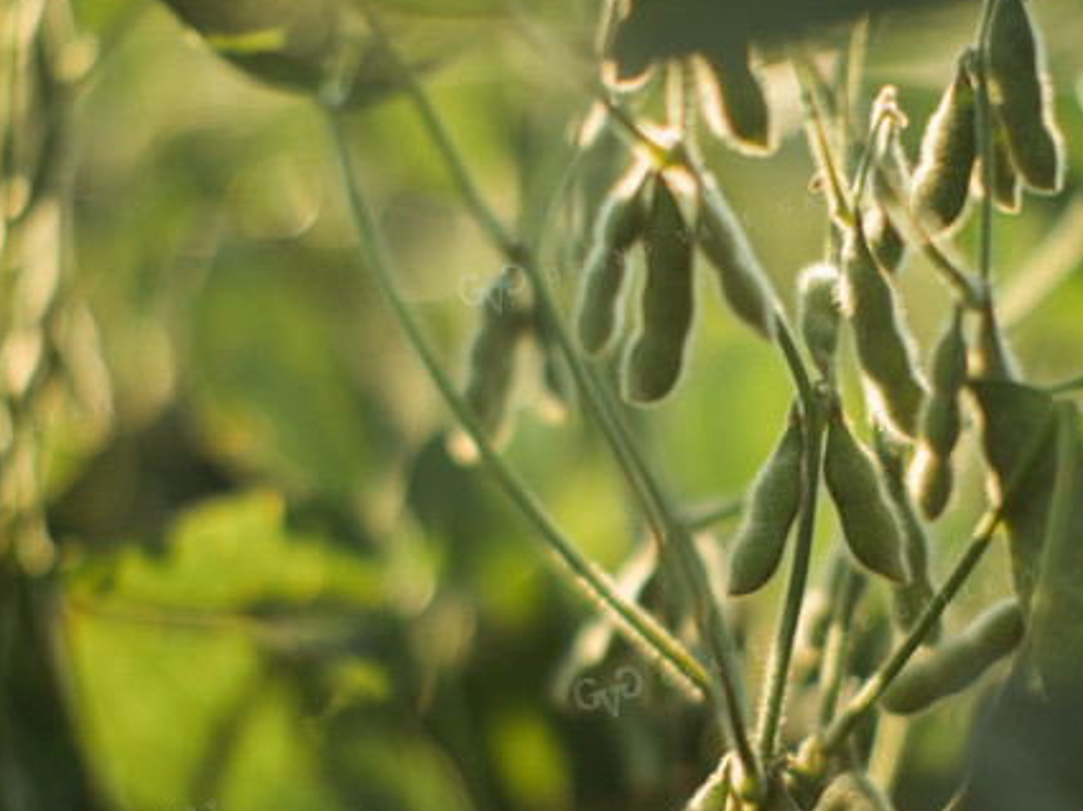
* **the soybean stem @ (612, 434) length:** 7.0 in
* **lens-to-soybean stem @ (612, 434) distance:** 16.4 in
* **the soybean stem @ (612, 434) breadth:** 0.2 in
